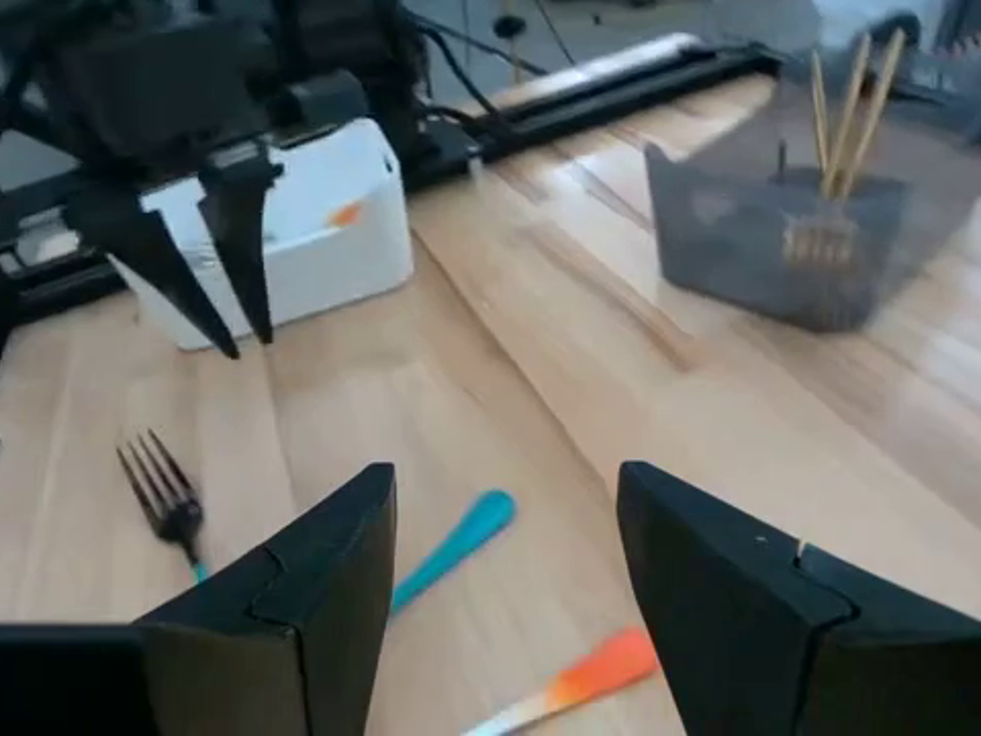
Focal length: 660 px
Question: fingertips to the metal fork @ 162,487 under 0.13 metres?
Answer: nope

